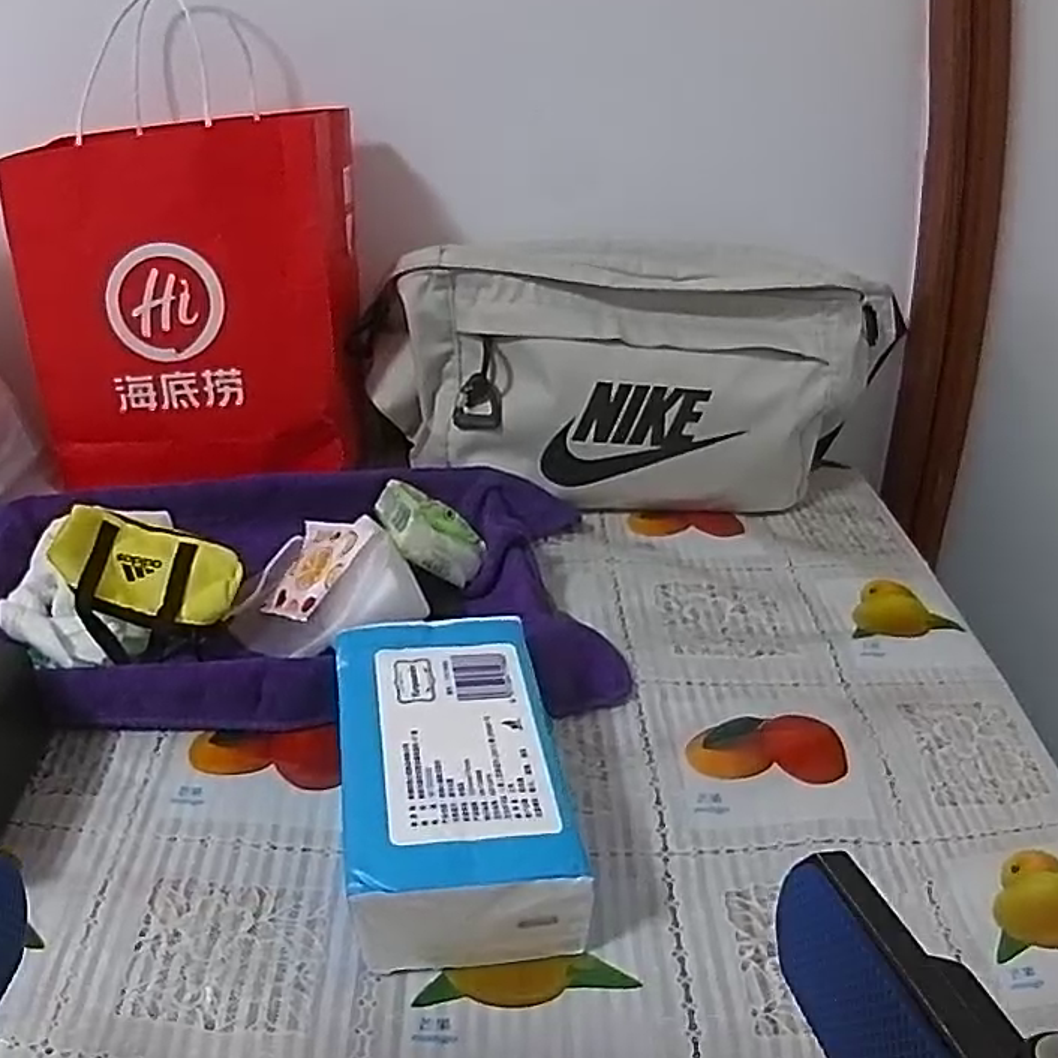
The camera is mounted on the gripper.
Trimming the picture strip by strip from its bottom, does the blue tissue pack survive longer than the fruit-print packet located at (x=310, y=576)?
no

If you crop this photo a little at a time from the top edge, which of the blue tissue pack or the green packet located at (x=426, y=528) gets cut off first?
the green packet

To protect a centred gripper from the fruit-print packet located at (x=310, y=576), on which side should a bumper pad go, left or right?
left

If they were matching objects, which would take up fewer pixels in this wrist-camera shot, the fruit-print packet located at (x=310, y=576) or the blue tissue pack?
the fruit-print packet

